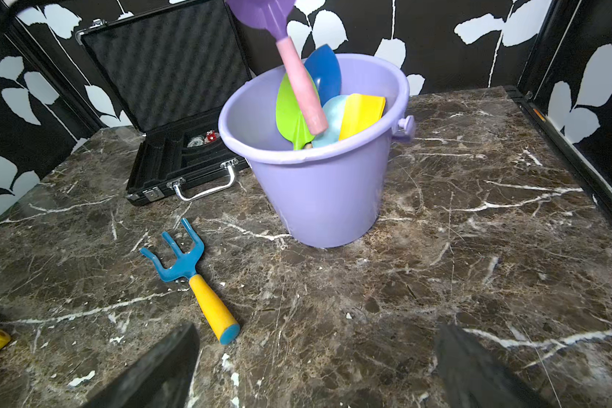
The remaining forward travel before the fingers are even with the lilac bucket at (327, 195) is 16.9cm.
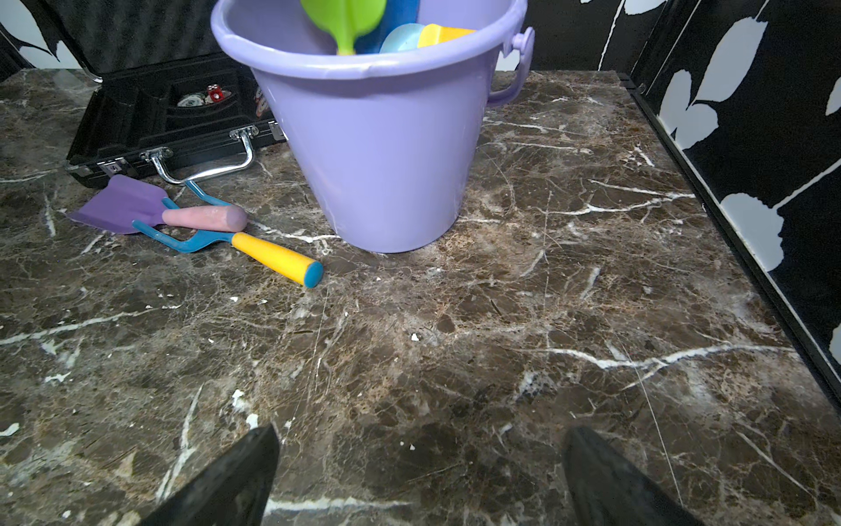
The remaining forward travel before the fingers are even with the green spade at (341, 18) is 24.4cm.
